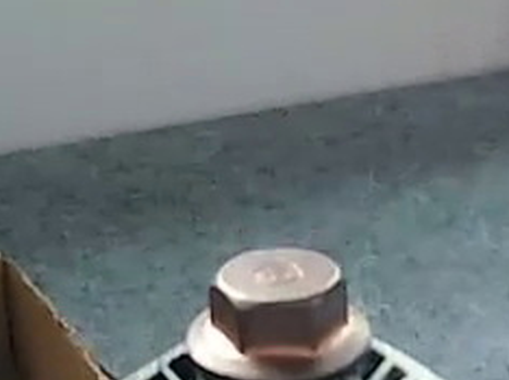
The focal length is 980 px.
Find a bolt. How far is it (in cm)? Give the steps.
Position in the image: (279, 300)
Endpoints: (209, 302), (346, 302)
Size in the image = 346 - 209 = 137 px
Physical size: about 1.7 cm
Distance from the camera = focal length * physical size / size in the image = 980 * 1.7 / 137 = 12.2 cm
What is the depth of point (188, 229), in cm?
46.4
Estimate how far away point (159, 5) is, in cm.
51.7
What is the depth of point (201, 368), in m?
0.119
